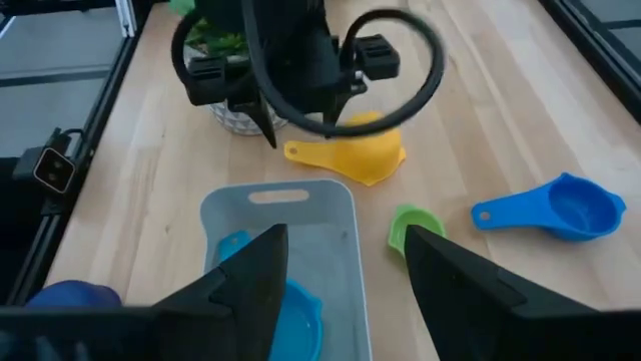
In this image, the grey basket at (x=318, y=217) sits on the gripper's left.
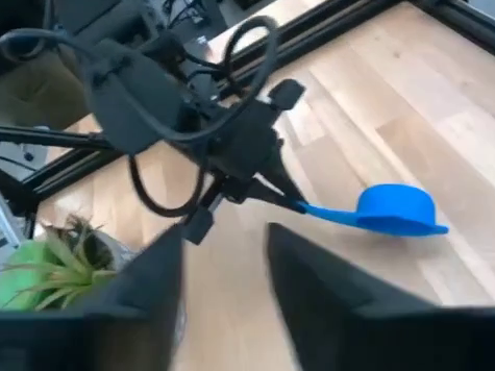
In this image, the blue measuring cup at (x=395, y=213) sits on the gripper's right.
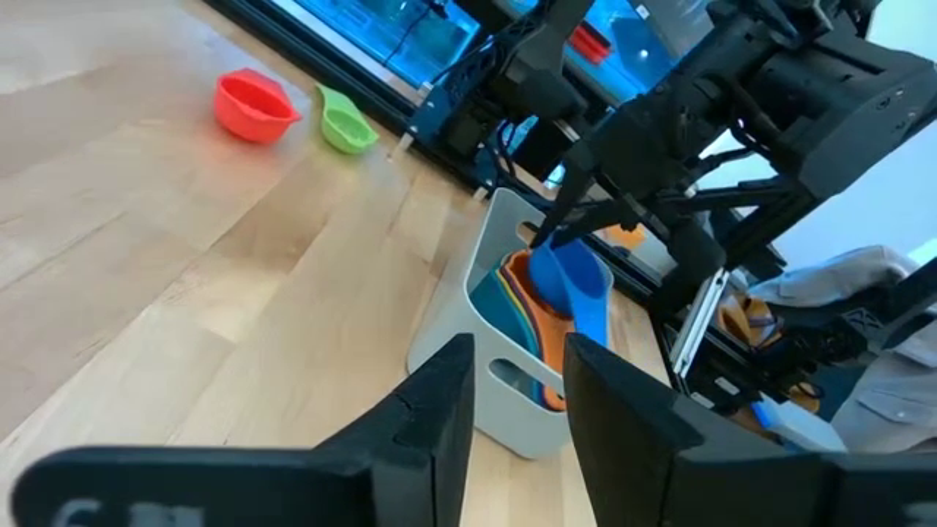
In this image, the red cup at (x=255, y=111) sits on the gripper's left.
